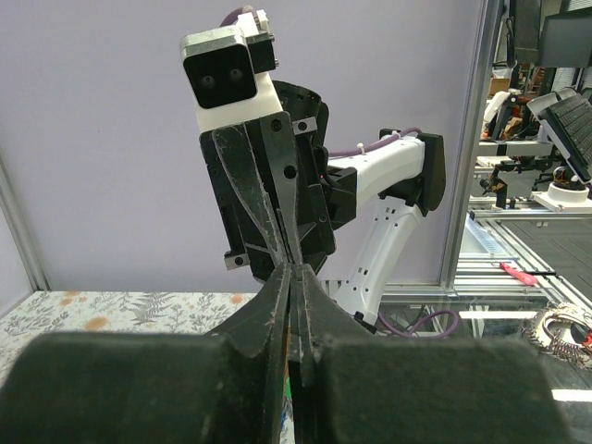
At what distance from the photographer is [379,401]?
0.030m

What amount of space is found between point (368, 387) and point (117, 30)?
84.2 cm

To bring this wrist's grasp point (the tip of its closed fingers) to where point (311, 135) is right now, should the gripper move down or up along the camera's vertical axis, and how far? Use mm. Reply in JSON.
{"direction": "up", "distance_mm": 82}

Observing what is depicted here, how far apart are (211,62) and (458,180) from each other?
66.3cm

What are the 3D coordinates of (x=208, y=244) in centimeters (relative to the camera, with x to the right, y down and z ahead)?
(-21.6, 4.3, 86.8)

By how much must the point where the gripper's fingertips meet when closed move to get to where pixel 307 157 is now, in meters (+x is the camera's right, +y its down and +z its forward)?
(0.010, -0.067, 0.105)

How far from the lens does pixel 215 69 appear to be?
22.3 cm

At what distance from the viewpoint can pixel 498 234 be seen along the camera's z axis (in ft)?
3.647

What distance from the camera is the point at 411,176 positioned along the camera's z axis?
520mm

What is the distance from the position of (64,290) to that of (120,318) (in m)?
0.288

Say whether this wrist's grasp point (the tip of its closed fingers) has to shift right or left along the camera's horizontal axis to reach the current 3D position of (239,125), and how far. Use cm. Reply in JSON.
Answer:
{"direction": "left", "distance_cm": 3.3}

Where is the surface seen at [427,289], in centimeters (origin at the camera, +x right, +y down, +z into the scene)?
(30.8, 14.8, 85.3)

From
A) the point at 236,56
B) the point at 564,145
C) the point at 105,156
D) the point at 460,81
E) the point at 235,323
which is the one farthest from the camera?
the point at 105,156

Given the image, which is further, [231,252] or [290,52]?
[290,52]

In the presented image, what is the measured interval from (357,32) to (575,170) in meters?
0.462

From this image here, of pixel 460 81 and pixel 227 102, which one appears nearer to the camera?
pixel 227 102

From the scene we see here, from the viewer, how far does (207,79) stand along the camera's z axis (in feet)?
0.740

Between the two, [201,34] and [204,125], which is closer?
[201,34]

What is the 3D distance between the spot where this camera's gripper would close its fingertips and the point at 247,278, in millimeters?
771

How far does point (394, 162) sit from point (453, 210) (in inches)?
14.94

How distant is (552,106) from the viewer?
638 mm

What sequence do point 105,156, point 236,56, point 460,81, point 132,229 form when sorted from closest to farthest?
point 236,56 < point 460,81 < point 105,156 < point 132,229

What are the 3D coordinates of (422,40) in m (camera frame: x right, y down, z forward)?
(0.231, -0.347, 0.663)

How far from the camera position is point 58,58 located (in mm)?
713

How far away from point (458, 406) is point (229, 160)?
0.205 meters

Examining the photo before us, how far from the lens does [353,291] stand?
1.771 feet

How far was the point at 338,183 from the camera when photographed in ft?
1.187
